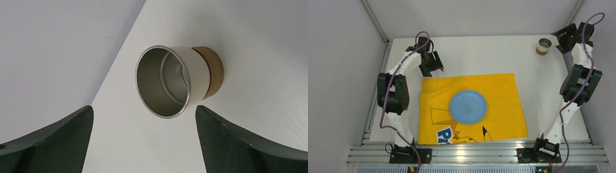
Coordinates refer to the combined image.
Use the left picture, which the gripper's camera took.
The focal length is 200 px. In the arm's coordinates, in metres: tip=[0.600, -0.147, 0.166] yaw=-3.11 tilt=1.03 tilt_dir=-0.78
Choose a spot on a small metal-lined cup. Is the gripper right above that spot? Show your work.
Small metal-lined cup: pixel (174, 81)
Going straight down, the gripper lands at: (195, 94)
Error right in the image ≈ -0.060 m
Error up in the image ≈ -0.002 m
Image right, in the arm's axes = (cos(yaw), sin(yaw)) = (cos(-3.11), sin(-3.11)) = (-1.000, -0.032)
Image up, in the arm's axes = (-sin(yaw), cos(yaw)) = (0.032, -1.000)
Move = error right × image right + error up × image up = -0.060 × (-1.000, -0.032) + (-0.002) × (0.032, -1.000) = (0.060, 0.004) m
Goal = tip + move = (0.600, -0.147) + (0.060, 0.004) = (0.660, -0.143) m
Distance to move = √(0.060² + 0.004²) = 0.060 m
Lined up (within 0.02 m)? 0.060 ≥ 0.02, so no
